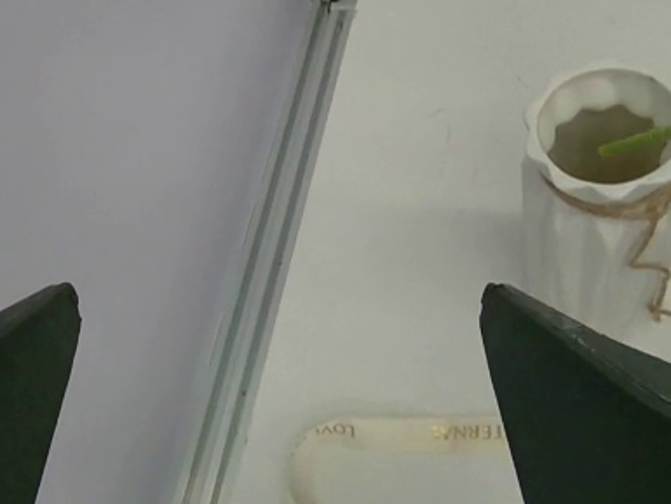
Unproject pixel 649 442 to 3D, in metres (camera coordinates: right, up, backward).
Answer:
(0.037, -0.022, -0.085)

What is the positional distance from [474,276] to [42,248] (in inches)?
12.49

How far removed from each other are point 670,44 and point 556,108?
0.320 meters

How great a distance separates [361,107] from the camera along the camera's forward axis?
637mm

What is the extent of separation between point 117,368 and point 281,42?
0.381m

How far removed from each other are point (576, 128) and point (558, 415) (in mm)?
251

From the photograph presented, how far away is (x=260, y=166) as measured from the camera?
685 millimetres

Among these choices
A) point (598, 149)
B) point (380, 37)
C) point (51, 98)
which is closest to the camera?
point (598, 149)

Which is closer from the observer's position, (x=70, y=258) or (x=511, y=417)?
(x=511, y=417)

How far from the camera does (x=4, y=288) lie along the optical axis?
1.307ft

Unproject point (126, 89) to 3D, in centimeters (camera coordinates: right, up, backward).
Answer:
(-15.3, 11.8, -48.5)

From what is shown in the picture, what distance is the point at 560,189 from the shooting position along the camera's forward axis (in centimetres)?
29.9

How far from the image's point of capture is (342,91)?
65.1 centimetres

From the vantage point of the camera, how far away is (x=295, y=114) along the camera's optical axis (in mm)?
693

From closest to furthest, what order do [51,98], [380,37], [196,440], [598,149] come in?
[598,149] → [51,98] → [196,440] → [380,37]

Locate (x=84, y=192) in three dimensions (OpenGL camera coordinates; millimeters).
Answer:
(-172, 41, -457)

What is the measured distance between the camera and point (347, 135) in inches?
24.77

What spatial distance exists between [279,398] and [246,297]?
0.383 feet

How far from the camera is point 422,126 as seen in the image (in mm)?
609

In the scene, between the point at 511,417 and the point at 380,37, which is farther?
the point at 380,37

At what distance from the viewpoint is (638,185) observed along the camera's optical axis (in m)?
0.283

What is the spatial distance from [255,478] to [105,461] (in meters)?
0.114

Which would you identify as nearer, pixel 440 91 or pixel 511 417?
pixel 511 417
